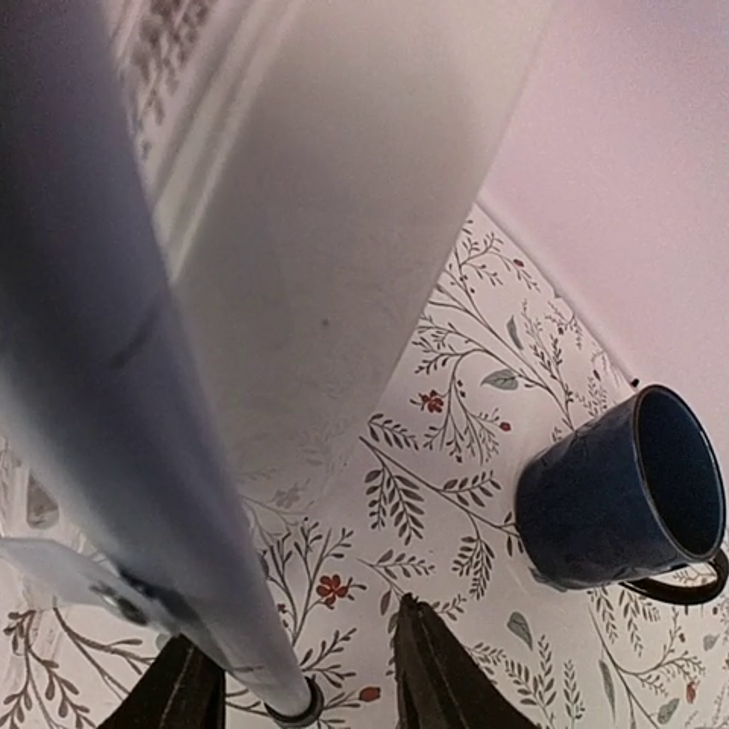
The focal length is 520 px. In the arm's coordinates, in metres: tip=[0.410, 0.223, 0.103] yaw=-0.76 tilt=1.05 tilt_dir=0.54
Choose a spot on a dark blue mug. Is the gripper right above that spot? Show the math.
Dark blue mug: at (621, 501)
Spot straight below the gripper: (205, 634)
Gap right in the image ~ 0.154 m
Gap up in the image ~ 0.039 m
Image right, in the arm's axes = (cos(yaw), sin(yaw)) = (cos(-0.76), sin(-0.76)) = (0.725, -0.689)
Image up, in the arm's axes = (-sin(yaw), cos(yaw)) = (0.689, 0.725)
Move = gap right * image right + gap up * image up = 0.154 * (0.725, -0.689) + 0.039 * (0.689, 0.725) = (0.139, -0.078) m
Goal = tip + move = (0.410, 0.223) + (0.139, -0.078) = (0.549, 0.145) m
Distance to move = sqrt(0.139**2 + (-0.078)**2) = 0.159 m
Lined up (within 0.02 m)? 0.159 >= 0.02, so no
